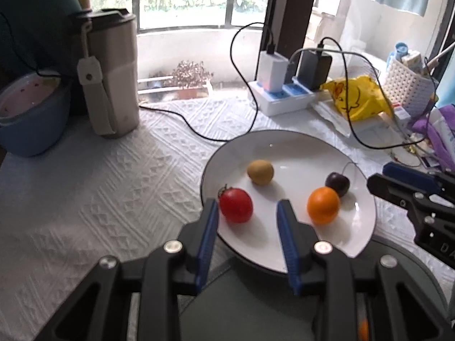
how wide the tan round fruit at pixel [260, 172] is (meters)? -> I'd estimate 0.028 meters.
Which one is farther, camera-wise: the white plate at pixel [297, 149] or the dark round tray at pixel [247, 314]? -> That's the white plate.
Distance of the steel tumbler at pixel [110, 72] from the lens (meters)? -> I'd say 0.198 meters.
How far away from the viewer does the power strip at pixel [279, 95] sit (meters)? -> 0.338 meters or so.
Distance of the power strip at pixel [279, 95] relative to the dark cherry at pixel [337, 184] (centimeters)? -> approx 17.8 centimeters
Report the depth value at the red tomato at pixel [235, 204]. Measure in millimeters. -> Looks like 182 millimeters.
